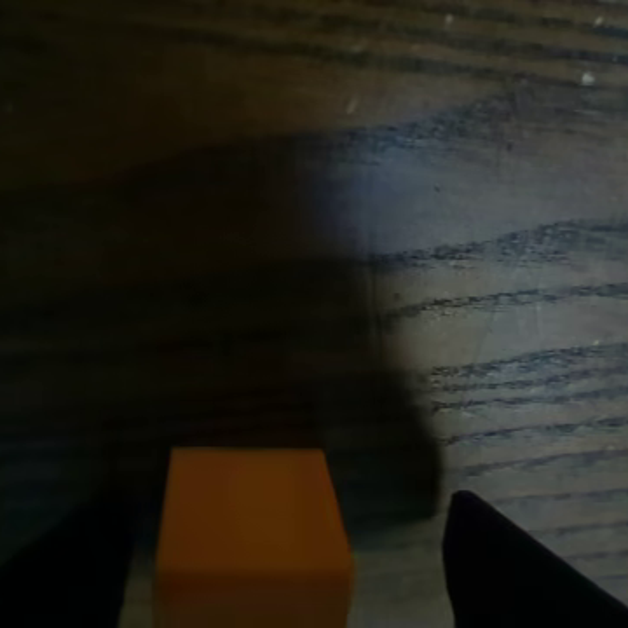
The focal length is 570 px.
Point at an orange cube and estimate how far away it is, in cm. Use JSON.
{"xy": [253, 560], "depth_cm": 7.0}
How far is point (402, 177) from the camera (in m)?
0.081
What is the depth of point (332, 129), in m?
0.078
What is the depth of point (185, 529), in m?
0.075
